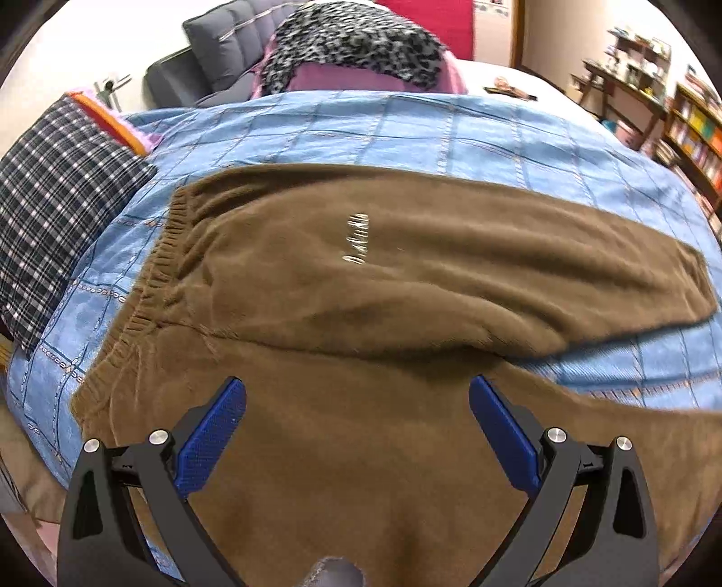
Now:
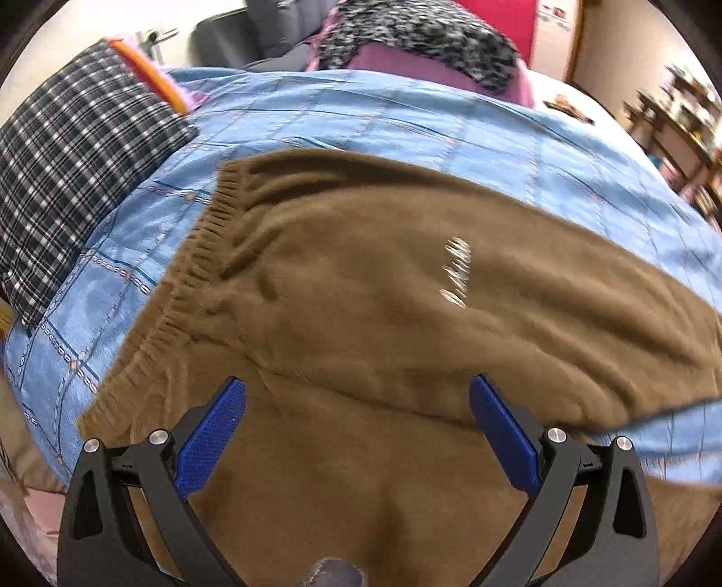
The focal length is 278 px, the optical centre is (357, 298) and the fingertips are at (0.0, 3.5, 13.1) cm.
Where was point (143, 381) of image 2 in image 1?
[120, 361]
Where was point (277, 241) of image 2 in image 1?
[215, 242]
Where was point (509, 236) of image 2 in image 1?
[411, 203]
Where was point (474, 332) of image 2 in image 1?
[366, 280]
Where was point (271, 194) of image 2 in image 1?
[211, 208]
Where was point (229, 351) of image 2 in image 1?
[183, 328]
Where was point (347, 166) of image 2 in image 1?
[269, 176]
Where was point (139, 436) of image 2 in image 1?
[116, 401]
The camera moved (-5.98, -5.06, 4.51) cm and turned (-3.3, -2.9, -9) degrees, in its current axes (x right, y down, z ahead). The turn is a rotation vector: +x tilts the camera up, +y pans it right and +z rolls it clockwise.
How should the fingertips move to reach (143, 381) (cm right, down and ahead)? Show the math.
Same point in image 1: (120, 361)
Lens distortion: too large to triangulate
Estimated depth ~ 16.2 cm
Right of the camera ~ -16.7 cm
Down from the camera ~ 6.5 cm
From the fingertips = (right, down, depth) - fingertips = (-16.7, 6.5, 16.2) - (0.0, 3.5, 13.1) = (-16.7, 3.0, 3.1) cm
Between the fingers? no
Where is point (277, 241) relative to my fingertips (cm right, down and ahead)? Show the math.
Same point in image 1: (215, 242)
Lens distortion: too large to triangulate
Estimated depth ~ 22.6 cm
Right of the camera ~ -6.8 cm
Down from the camera ~ -4.8 cm
From the fingertips = (right, down, depth) - fingertips = (-6.8, -4.8, 22.6) - (0.0, 3.5, 13.1) = (-6.8, -8.3, 9.5) cm
Between the fingers? no
